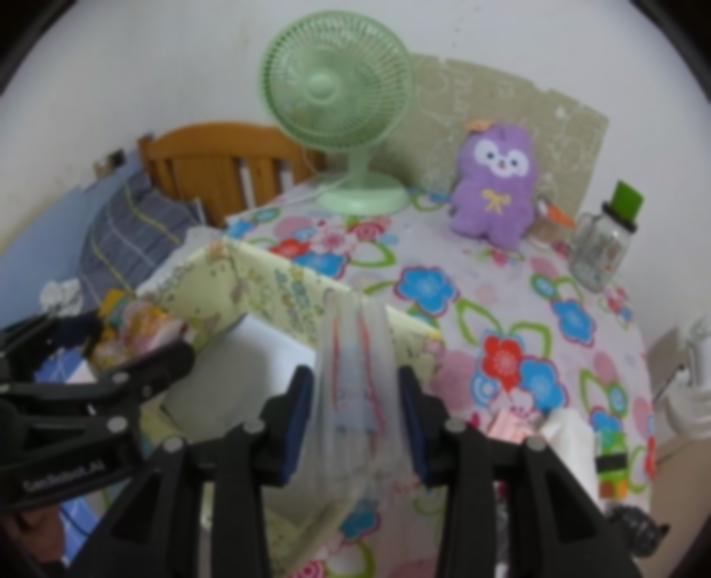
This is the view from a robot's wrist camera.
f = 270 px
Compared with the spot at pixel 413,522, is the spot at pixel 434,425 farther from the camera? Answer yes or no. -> no
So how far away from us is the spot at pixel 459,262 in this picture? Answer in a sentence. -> The scene depth at the spot at pixel 459,262 is 35.3 centimeters.
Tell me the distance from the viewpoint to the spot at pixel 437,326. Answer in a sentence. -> From the lens, the spot at pixel 437,326 is about 27.7 centimeters away.
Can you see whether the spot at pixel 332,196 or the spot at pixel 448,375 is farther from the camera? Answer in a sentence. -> Between the spot at pixel 332,196 and the spot at pixel 448,375, the object deeper in the scene is the spot at pixel 332,196.
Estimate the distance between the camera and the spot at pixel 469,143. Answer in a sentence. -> From the viewpoint of this photo, the spot at pixel 469,143 is 36.1 centimeters away.
